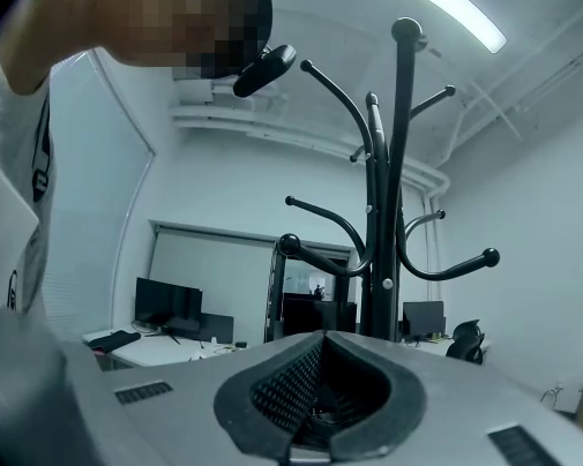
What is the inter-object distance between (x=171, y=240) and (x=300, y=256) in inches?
81.61

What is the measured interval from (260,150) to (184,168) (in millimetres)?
913

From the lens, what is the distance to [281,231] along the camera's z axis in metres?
1.791

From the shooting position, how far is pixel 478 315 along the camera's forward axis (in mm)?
1168

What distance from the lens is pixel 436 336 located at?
1455mm

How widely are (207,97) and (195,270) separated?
6.139ft

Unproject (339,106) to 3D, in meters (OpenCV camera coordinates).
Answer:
(0.561, -1.639, 1.920)

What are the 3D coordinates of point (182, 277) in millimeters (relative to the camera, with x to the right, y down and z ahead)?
(-1135, 441, 1684)

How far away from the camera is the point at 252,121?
175.0cm

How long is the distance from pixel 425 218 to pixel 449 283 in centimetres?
242.1

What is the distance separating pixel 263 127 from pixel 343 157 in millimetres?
956

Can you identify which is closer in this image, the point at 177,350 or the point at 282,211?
the point at 177,350

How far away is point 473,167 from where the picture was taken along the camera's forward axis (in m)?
1.486

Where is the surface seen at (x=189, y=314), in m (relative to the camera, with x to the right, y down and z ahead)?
(-0.880, 0.667, 1.329)

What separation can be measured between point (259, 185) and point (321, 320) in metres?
1.500

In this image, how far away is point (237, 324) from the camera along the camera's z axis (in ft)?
5.338

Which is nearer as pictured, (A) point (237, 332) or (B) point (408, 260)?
(B) point (408, 260)

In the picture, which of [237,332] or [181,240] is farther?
[181,240]

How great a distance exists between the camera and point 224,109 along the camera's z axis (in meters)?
1.589

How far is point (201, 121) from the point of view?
1.716m

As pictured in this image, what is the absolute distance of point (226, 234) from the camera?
5.934ft

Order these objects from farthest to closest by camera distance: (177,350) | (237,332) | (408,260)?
(237,332)
(177,350)
(408,260)

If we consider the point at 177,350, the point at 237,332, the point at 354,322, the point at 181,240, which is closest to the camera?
the point at 177,350
